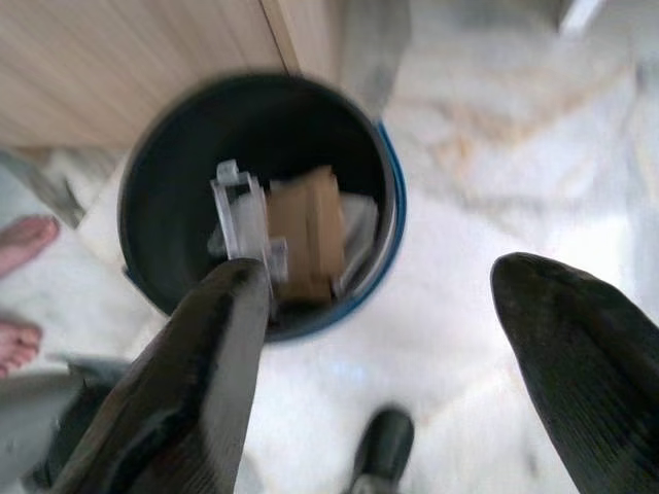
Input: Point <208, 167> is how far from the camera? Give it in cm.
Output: 50.7 cm from the camera.
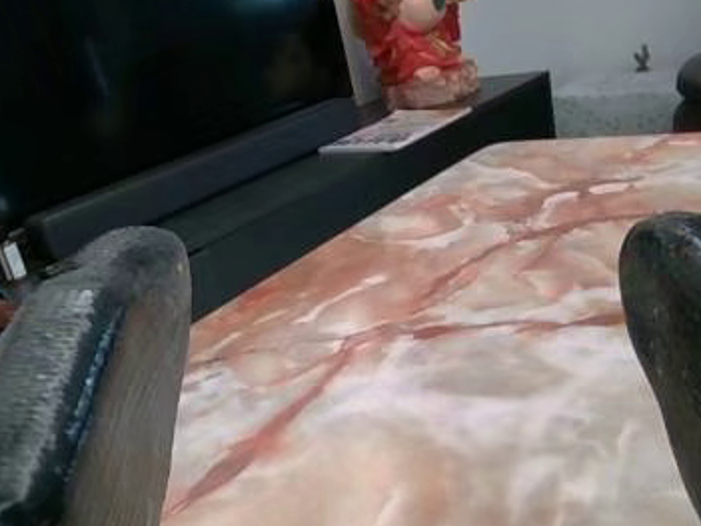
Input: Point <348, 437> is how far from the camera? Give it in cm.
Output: 34.8 cm from the camera.
